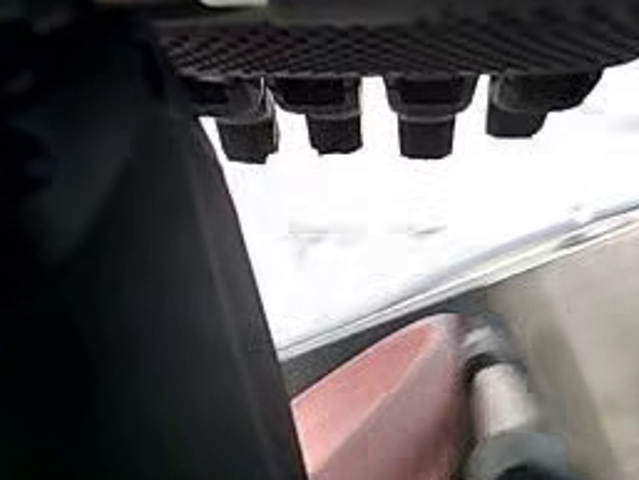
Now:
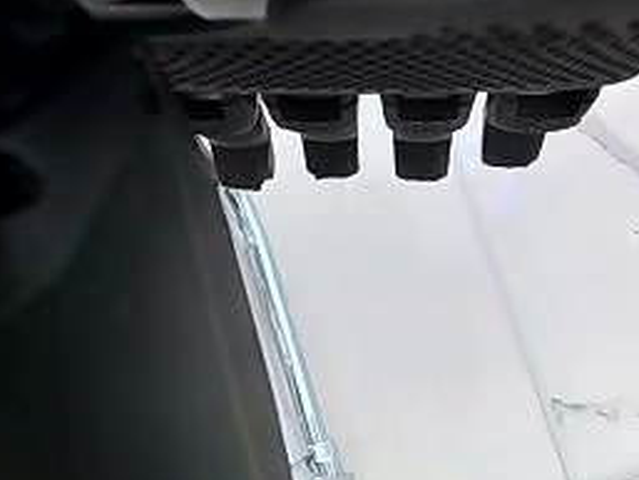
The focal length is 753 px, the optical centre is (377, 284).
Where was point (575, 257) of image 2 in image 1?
hidden
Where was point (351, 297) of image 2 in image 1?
hidden
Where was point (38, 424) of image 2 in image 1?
on the gripper
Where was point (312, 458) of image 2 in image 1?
hidden
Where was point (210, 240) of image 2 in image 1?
on the gripper
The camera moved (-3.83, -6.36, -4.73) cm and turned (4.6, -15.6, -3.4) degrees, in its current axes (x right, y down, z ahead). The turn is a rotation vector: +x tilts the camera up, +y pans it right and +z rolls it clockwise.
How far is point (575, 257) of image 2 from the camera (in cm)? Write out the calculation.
In image 1: hidden, so can't triangulate
Estimated depth ≈ 46.4 cm
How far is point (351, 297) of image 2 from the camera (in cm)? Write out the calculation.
In image 1: hidden, so can't triangulate
Estimated depth ≈ 52.0 cm
